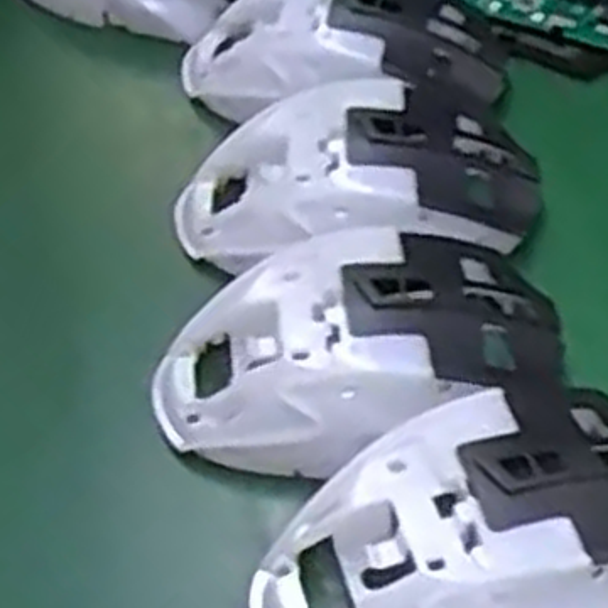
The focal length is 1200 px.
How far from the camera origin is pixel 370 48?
0.402 metres

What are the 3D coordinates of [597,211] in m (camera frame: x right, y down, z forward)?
(0.095, -0.030, 0.383)

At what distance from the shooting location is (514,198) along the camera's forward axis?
14.78 inches

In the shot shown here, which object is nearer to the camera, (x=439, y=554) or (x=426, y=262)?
(x=439, y=554)

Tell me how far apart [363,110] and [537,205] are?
0.064 metres

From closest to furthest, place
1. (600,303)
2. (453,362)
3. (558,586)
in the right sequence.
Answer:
(558,586) → (453,362) → (600,303)

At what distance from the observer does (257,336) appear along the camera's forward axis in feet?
1.101

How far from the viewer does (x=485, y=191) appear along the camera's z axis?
370 mm

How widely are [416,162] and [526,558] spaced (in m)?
0.134

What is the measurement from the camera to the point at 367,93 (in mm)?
382

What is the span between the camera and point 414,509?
0.293 metres

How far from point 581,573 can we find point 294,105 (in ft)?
0.575

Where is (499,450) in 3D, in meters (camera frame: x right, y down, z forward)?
(0.048, 0.036, 0.295)

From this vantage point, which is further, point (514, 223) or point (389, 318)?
point (514, 223)

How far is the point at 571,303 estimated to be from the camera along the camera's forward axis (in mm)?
356

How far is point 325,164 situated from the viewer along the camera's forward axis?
0.366m

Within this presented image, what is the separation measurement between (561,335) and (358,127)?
89 mm

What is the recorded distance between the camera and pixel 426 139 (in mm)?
369

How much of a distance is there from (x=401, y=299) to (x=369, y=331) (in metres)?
0.013

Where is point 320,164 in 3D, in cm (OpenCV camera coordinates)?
(0.5, -4.3, 36.6)

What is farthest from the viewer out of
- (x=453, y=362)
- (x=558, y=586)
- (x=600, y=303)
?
(x=600, y=303)

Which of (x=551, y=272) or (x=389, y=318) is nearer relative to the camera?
(x=389, y=318)

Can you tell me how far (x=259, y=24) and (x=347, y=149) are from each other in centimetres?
8.0
